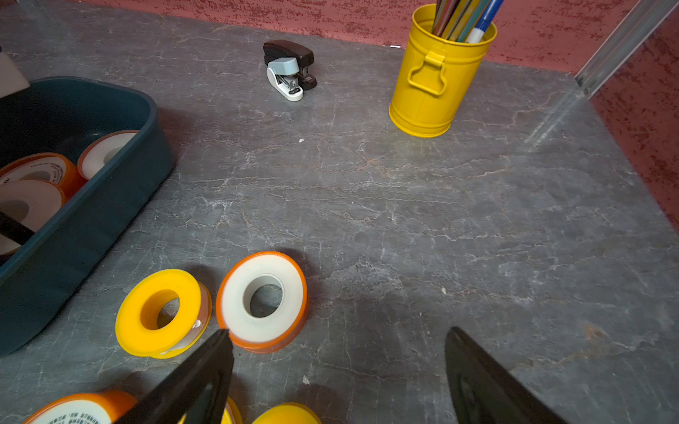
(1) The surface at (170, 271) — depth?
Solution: about 19.4 cm
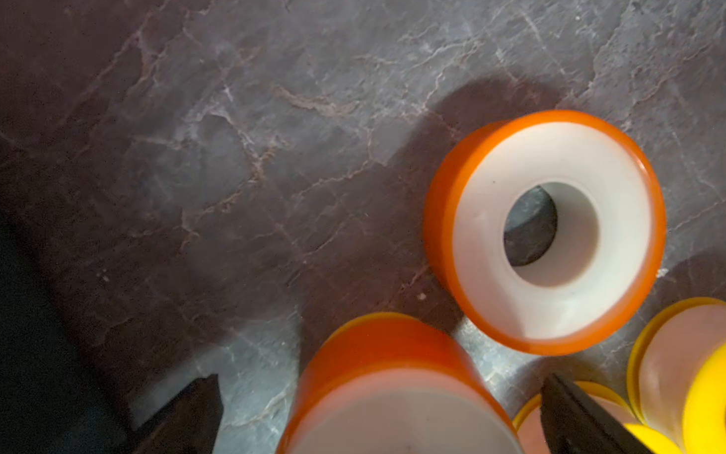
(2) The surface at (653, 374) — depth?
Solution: about 12.5 cm
